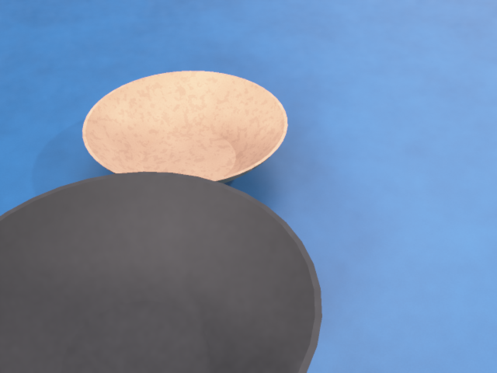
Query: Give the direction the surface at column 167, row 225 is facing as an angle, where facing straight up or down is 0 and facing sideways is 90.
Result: 52 deg.
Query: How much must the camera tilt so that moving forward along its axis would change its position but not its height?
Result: 40 deg.
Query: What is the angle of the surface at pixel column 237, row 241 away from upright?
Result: 34 deg.
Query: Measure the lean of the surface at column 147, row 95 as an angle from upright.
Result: 44 deg.
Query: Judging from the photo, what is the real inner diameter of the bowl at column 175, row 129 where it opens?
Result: 13.1 cm.
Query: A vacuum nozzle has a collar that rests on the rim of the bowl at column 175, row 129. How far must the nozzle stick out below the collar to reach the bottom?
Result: 3.0 cm.
